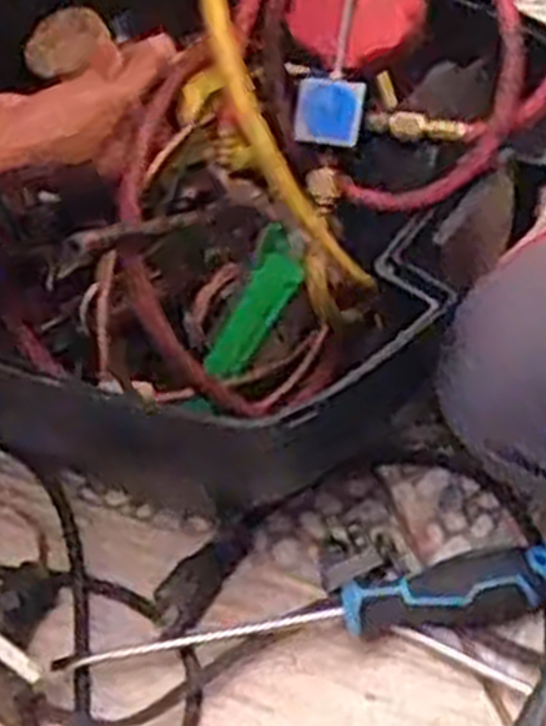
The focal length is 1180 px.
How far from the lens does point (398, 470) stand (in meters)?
0.691

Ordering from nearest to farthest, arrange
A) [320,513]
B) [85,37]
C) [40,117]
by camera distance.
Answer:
[40,117], [320,513], [85,37]

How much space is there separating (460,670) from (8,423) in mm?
275

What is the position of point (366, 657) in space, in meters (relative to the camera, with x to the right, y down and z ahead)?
(0.048, 0.147, 0.625)

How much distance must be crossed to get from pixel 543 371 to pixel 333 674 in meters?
0.189

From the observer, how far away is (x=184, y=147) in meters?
0.608

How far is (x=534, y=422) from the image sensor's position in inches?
22.08

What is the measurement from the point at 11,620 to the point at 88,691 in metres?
0.054

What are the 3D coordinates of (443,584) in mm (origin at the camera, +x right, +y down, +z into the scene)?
(86, 111, 616)

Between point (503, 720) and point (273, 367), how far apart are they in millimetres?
221

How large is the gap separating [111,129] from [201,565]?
0.241 metres

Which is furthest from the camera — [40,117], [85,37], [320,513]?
[85,37]

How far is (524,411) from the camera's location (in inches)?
22.09

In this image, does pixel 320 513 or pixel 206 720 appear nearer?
pixel 206 720

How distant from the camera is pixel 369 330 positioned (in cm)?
69.0

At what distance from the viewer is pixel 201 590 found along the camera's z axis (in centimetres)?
65.4

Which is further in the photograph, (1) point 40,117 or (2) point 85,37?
(2) point 85,37

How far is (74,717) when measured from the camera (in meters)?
0.610

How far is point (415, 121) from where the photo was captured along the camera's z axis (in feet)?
2.040

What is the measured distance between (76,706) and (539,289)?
30.9 cm

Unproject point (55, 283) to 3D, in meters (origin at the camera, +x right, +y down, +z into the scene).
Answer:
(-0.132, -0.049, 0.723)

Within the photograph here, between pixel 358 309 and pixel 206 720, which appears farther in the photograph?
pixel 358 309

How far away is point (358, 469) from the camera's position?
693 mm
